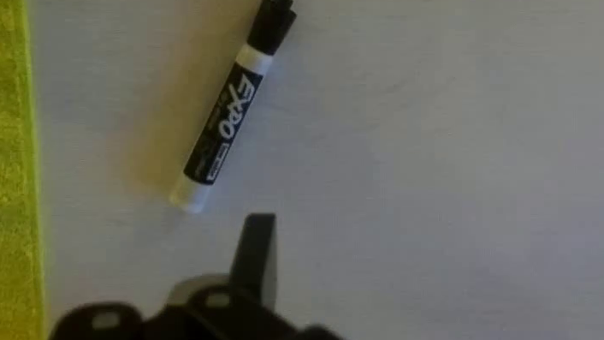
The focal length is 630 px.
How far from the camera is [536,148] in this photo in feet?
1.193

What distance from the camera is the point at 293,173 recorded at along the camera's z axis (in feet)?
1.154

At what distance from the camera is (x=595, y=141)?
36.6 centimetres

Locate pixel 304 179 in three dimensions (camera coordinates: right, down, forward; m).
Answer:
(0.002, 0.005, 0.354)

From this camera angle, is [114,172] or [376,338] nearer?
[114,172]

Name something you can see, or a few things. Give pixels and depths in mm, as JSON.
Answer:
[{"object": "table", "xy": [462, 59], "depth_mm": 336}, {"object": "marker", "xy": [227, 107], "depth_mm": 320}]

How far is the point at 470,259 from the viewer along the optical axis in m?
0.391

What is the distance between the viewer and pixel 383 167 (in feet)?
1.173

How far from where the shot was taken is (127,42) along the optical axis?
31.0 cm

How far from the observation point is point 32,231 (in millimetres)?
347

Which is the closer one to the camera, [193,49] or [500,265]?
[193,49]

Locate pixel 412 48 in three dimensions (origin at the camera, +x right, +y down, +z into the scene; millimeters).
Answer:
(59, -65, 330)

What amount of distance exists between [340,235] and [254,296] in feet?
0.823

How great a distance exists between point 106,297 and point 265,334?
0.292 metres

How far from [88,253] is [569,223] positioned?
11.34 inches

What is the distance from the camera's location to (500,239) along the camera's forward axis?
0.388m

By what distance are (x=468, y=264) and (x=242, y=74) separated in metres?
0.188

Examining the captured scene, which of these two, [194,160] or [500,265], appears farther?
[500,265]
